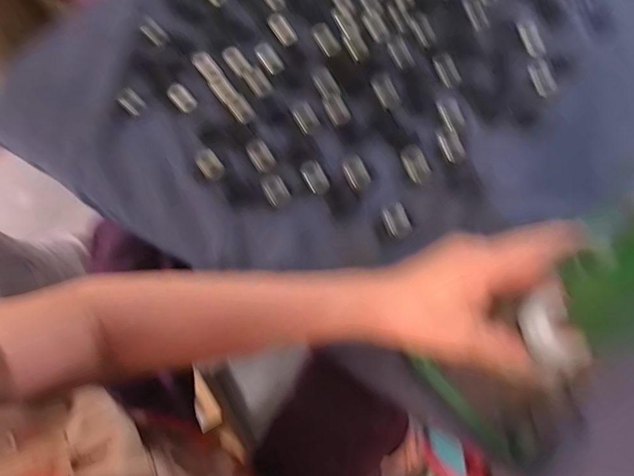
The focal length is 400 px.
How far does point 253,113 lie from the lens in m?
0.451

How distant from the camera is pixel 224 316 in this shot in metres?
0.291

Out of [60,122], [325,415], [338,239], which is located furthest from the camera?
[60,122]

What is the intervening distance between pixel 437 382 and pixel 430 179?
0.189 meters

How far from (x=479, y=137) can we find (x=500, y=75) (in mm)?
92

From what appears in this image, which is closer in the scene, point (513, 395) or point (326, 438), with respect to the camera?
point (513, 395)

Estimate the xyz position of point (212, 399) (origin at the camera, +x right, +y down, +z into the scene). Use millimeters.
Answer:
(-193, 296, 726)

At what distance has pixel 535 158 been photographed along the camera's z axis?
0.409m

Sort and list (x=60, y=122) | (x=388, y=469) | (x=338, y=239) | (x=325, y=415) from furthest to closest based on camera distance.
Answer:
(x=388, y=469)
(x=60, y=122)
(x=325, y=415)
(x=338, y=239)

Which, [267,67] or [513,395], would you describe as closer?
[513,395]

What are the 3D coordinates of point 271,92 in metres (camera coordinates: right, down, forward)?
(-0.052, -0.165, 0.454)

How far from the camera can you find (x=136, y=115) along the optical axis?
43.5cm

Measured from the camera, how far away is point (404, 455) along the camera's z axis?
705 millimetres

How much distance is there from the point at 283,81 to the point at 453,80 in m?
0.189

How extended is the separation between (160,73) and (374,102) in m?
0.256

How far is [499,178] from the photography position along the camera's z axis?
0.399 meters

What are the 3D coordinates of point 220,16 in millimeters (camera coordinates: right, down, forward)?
(-127, -289, 517)

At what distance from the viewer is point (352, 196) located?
1.303 ft

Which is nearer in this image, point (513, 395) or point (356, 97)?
point (513, 395)

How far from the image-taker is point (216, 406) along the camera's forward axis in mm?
727

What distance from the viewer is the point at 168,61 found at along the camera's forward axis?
47.9 cm

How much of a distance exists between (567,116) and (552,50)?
0.310ft

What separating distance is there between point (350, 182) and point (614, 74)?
1.003 feet
